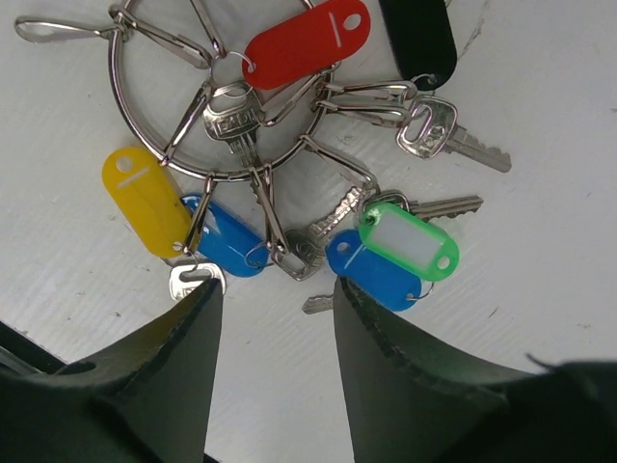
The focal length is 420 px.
Q1. Determine whether the black-tagged key @ (416, 21) or the blue-tagged key @ (232, 248) is closer to the gripper's fingertip.
A1. the blue-tagged key

Q2. gripper to the green tag @ (403, 238): go left or go right?
A2. right

Q3. Side offset from my fingertips to the yellow tag @ (139, 183)?
A3. 55 millimeters to the left

Q4. How far ahead of your fingertips is the yellow tag @ (139, 183), counting only the way the gripper faces?
A4. 39 millimeters

